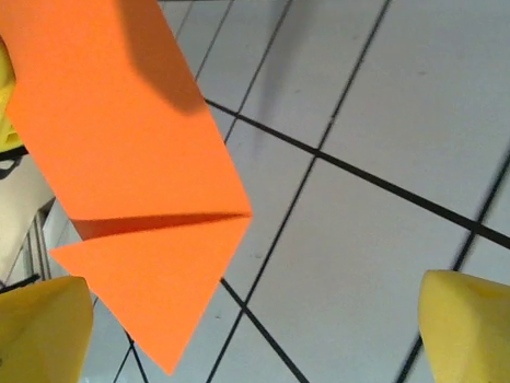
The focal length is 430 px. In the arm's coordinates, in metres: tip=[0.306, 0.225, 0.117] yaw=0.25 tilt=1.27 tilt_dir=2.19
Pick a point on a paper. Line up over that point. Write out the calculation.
Paper: pixel (107, 111)
Where the gripper would land: (484, 352)
Offset right in the picture ≈ -0.031 m
Offset up in the picture ≈ 0.056 m
Picture right, in the arm's axes = (cos(yaw), sin(yaw)) = (cos(0.25), sin(0.25)) = (0.969, 0.247)
Picture up, in the arm's axes = (-sin(yaw), cos(yaw)) = (-0.247, 0.969)
Move = offset right × picture right + offset up × picture up = -0.031 × (0.969, 0.247) + 0.056 × (-0.247, 0.969) = (-0.044, 0.047) m
Goal = tip + move = (0.306, 0.225) + (-0.044, 0.047) = (0.262, 0.272) m
Length of the move = √((-0.044)² + 0.047²) = 0.064 m
Lined up already (within 0.02 m)? 0.064 ≥ 0.02, so no
